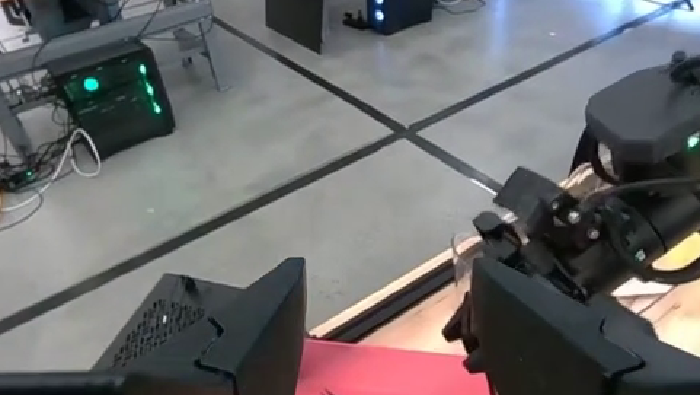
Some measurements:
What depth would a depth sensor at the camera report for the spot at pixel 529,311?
roughly 0.078 meters
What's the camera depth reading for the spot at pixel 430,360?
roughly 0.451 meters
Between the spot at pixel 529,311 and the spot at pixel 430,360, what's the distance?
roughly 0.400 meters
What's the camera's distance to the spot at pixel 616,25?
roughly 3.280 meters
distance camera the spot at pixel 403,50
roughly 3.218 meters
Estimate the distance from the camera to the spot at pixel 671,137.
roughly 0.265 meters
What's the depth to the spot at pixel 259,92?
roughly 2.892 meters
